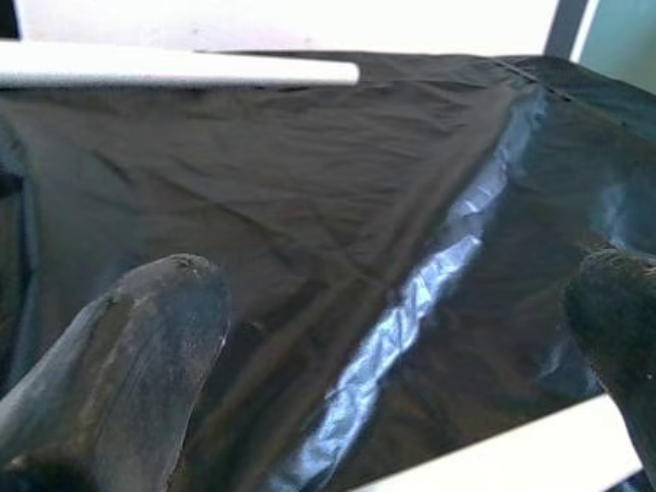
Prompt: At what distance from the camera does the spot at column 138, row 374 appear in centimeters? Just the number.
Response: 6.8

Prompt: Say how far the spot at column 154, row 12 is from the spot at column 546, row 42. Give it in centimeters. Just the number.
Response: 61.9

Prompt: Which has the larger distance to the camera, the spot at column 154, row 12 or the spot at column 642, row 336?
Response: spot at column 154, row 12

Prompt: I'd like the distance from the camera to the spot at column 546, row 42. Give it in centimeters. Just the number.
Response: 95.3

